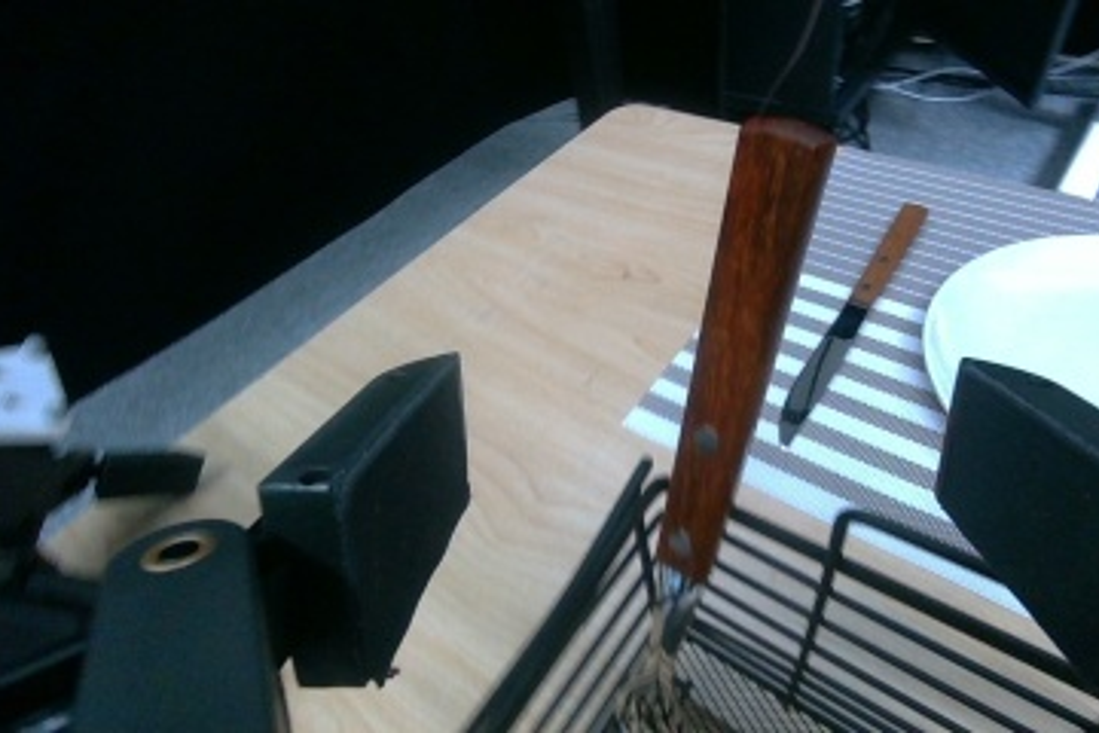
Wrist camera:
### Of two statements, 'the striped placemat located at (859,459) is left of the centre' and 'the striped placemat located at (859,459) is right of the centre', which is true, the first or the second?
the second

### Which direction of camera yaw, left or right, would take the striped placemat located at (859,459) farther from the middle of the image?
left

